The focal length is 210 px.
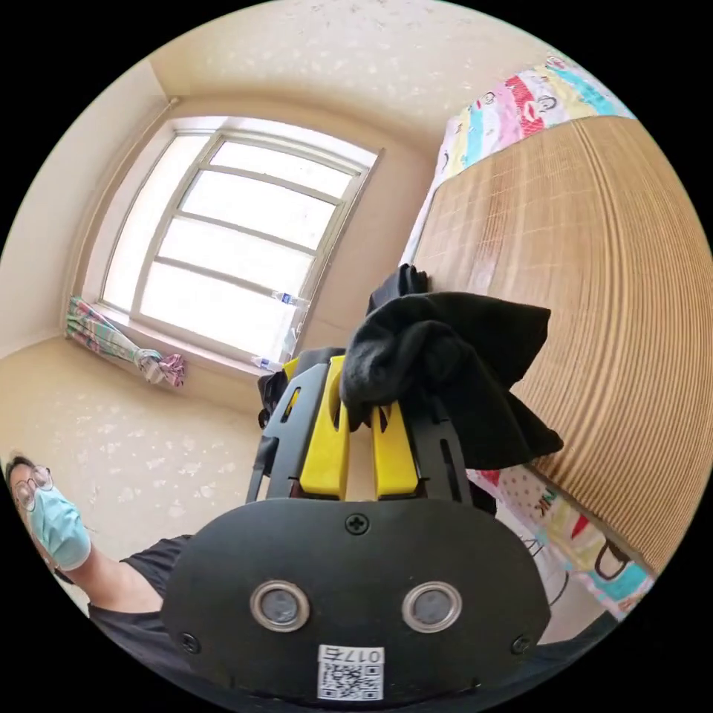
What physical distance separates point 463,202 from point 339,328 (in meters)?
1.220

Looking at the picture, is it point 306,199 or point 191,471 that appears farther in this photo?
point 306,199

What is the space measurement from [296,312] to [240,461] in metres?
1.213

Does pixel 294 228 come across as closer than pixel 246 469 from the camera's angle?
No

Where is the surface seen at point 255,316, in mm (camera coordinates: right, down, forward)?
(-884, -423, 1654)

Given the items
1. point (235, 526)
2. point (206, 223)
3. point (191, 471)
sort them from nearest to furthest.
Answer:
point (235, 526) → point (191, 471) → point (206, 223)

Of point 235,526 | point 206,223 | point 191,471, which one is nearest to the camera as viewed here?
point 235,526

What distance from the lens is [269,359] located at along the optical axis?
175.5 centimetres

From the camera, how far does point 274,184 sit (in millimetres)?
1345

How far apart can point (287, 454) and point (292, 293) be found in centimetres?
181.7

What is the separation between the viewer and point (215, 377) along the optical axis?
1.548 meters

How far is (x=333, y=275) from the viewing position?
1.529m

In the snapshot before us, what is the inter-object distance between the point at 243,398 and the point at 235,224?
5.015 ft

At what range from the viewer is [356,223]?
142.6 centimetres

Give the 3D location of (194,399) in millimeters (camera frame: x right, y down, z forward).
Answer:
(-1418, 297, 1478)

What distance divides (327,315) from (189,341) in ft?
4.185

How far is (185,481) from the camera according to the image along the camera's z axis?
0.785 m

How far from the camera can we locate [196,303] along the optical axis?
4.814ft

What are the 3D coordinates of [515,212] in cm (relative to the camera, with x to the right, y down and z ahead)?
(47.0, -45.3, 40.8)

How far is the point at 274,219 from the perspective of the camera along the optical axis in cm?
145.6

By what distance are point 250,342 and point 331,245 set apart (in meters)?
1.064

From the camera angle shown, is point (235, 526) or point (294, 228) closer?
point (235, 526)

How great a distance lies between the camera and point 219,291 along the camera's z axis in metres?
1.507
